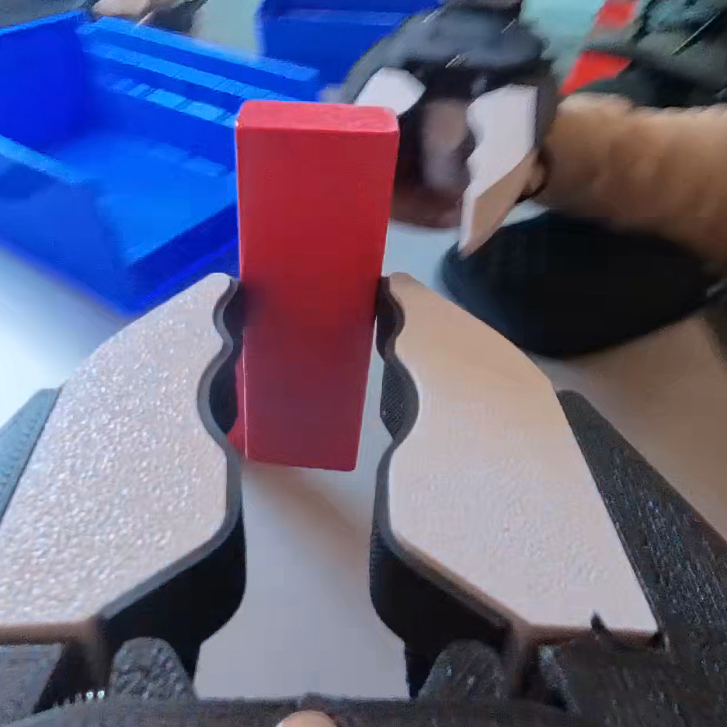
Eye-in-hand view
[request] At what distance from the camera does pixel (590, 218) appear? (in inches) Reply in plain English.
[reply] The depth at pixel (590, 218) is 18.9 inches.
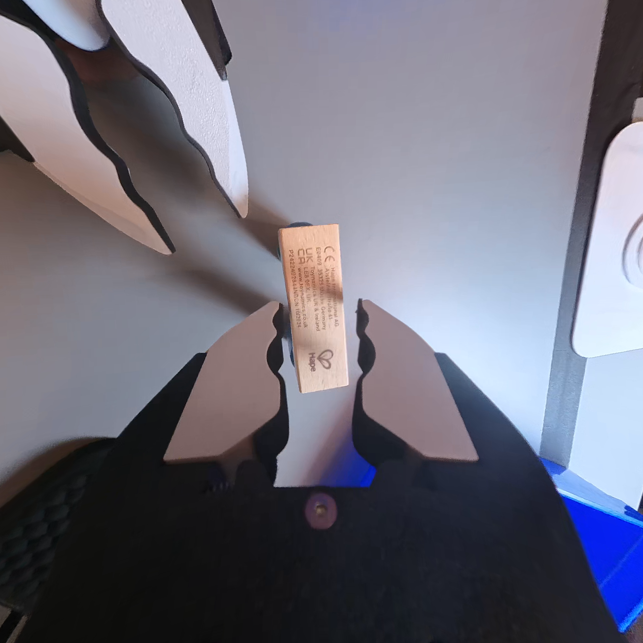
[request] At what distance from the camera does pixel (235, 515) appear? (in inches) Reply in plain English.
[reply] The depth at pixel (235, 515) is 1.9 inches.
